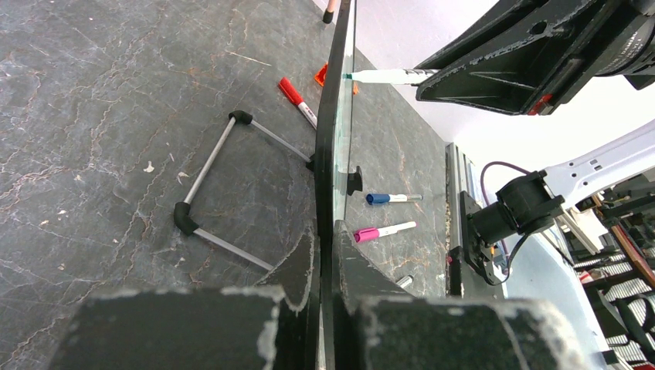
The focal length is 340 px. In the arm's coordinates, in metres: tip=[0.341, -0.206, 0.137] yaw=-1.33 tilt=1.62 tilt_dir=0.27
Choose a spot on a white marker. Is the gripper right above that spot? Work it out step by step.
White marker: at (385, 76)
Going straight down, the gripper lands at: (213, 318)
Gap right in the picture ~ 0.026 m
Gap up in the picture ~ 0.120 m
Picture right, in the arm's axes = (cos(yaw), sin(yaw)) = (cos(-1.33), sin(-1.33)) = (0.238, -0.971)
Picture up, in the arm's axes = (-sin(yaw), cos(yaw)) = (0.971, 0.238)
Move = gap right * picture right + gap up * picture up = 0.026 * (0.238, -0.971) + 0.120 * (0.971, 0.238) = (0.123, 0.003) m
New position = tip + move = (0.341, -0.206) + (0.123, 0.003) = (0.464, -0.203) m
Length of the move = sqrt(0.123**2 + 0.003**2) = 0.123 m
Lined up (within 0.02 m)? 0.123 >= 0.02, so no
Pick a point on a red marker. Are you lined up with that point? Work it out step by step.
Red marker: at (285, 85)
Going straight down, the gripper lands at: (213, 318)
Gap right in the picture ~ 0.018 m
Gap up in the picture ~ 0.303 m
Picture right, in the arm's axes = (cos(yaw), sin(yaw)) = (cos(-1.33), sin(-1.33)) = (0.238, -0.971)
Picture up, in the arm's axes = (-sin(yaw), cos(yaw)) = (0.971, 0.238)
Move = gap right * picture right + gap up * picture up = 0.018 * (0.238, -0.971) + 0.303 * (0.971, 0.238) = (0.298, 0.055) m
New position = tip + move = (0.341, -0.206) + (0.298, 0.055) = (0.639, -0.151) m
Length of the move = sqrt(0.298**2 + 0.055**2) = 0.303 m
Lined up (within 0.02 m)? 0.303 >= 0.02, so no
